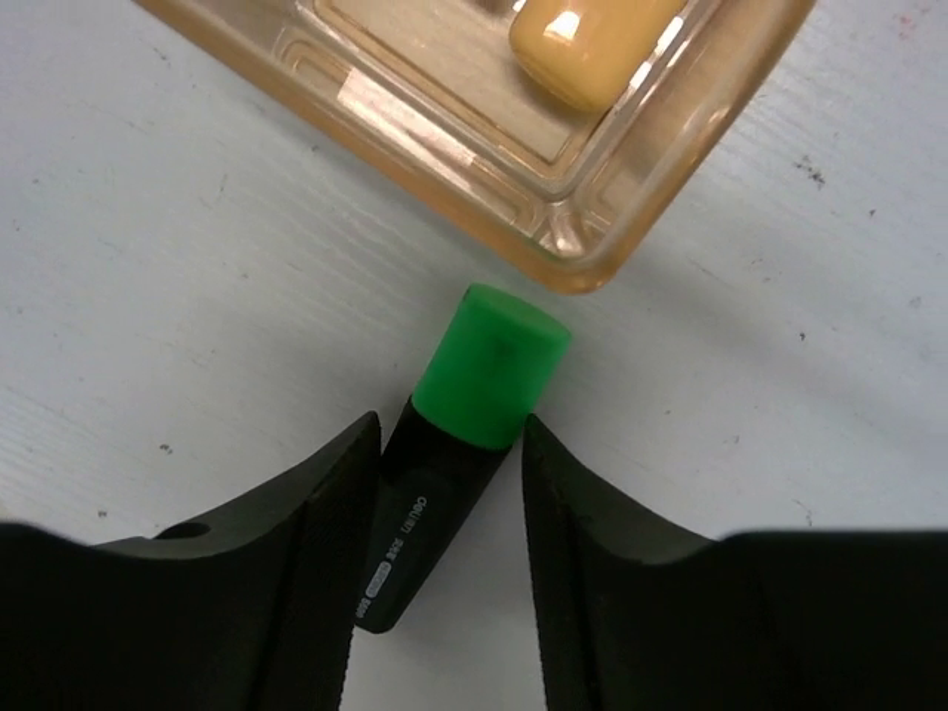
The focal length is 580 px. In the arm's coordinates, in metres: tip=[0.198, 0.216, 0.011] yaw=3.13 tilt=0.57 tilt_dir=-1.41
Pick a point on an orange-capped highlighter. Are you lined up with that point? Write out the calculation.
Orange-capped highlighter: at (581, 48)
Spot straight below the gripper: (449, 428)
Gap right in the image ≈ 0.027 m
Gap up in the image ≈ 0.084 m
Image right, in the arm's axes = (cos(yaw), sin(yaw)) = (cos(3.13), sin(3.13)) = (-1.000, 0.012)
Image up, in the arm's axes = (-sin(yaw), cos(yaw)) = (-0.012, -1.000)
Move = gap right * image right + gap up * image up = 0.027 * (-1.000, 0.012) + 0.084 * (-0.012, -1.000) = (-0.028, -0.084) m
Target = tip + move = (0.198, 0.216) + (-0.028, -0.084) = (0.170, 0.132) m
Distance to move = sqrt((-0.028)^2 + (-0.084)^2) = 0.089 m
Lined up (within 0.02 m)? 0.089 >= 0.02, so no
